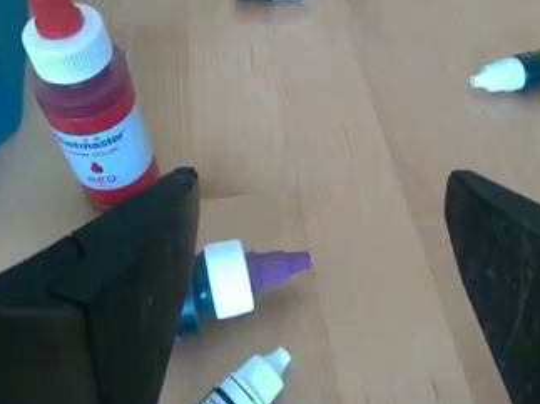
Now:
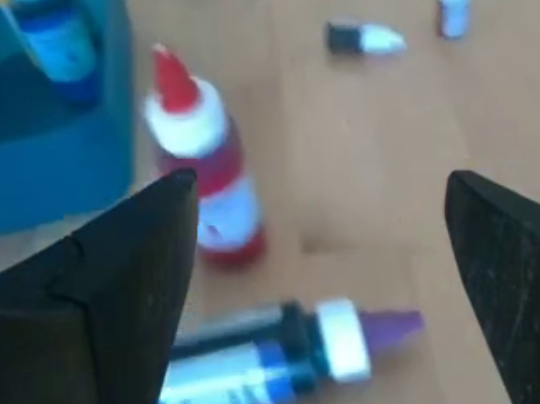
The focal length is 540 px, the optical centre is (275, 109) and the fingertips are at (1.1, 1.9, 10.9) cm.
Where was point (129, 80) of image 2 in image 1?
[21, 15]
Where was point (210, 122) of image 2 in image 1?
[93, 50]
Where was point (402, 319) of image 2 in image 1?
[289, 260]
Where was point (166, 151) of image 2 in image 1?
[43, 80]
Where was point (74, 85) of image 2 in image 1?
out of view
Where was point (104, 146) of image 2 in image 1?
out of view
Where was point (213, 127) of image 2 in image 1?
[96, 56]
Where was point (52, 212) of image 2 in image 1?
out of view
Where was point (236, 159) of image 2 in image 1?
[124, 94]
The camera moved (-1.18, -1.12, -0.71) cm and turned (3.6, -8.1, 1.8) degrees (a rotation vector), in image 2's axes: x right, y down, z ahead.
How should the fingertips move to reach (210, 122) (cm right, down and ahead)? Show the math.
Same point in image 1: (93, 50)
Lens distortion: small
Without the rotation = (93, 50) rotated by (-3.6, 8.1, -1.8) degrees = (174, 90)
Disparity in x = 174 - 210 = -36 px
Pixels from centre = 174 - 275 = -101 px
Depth = (focal length × move right - pixels from centre × move ahead) / disparity = (540 × (-1.18) - (-101) × (-0.71)) / (-36) = (-637.2 - 71.71) / (-36) = -708.91 / (-36) = 19.7 cm
Right of the camera = (x - centre x) × depth / focal length = (210 - 275) × 19.7 / 540 = -2.4 cm
Down from the camera = (y - centre y) × depth / focal length = (122 - 109) × 19.7 / 540 = 0.5 cm
Offset = (right, down, depth) - fingertips = (-2.4, 0.5, 19.7) - (1.1, 1.9, 10.9) = (-3.5, -1.4, 8.8) cm
If I closed now, would that point be between the fingertips? no
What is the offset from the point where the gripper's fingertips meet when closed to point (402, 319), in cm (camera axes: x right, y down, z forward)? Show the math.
Same point in image 1: (289, 260)
Lens distortion: small
Without the rotation = (289, 260) rotated by (-3.6, 8.1, -1.8) degrees = (373, 298)
Disparity in x = 373 - 402 = -29 px
Pixels from centre = 373 - 275 = 98 px
Depth = (focal length × move right - pixels from centre × move ahead) / disparity = (540 × (-1.18) - 98 × (-0.71)) / (-29) = (-637.2 - (-69.58)) / (-29) = -567.62 / (-29) = 19.6 cm
Right of the camera = (x - centre x) × depth / focal length = (402 - 275) × 19.6 / 540 = 4.6 cm
Down from the camera = (y - centre y) × depth / focal length = (319 - 109) × 19.6 / 540 = 7.6 cm
Offset = (right, down, depth) - fingertips = (4.6, 7.6, 19.6) - (1.1, 1.9, 10.9) = (3.5, 5.7, 8.7) cm
If I closed now, would that point be between the fingertips? no
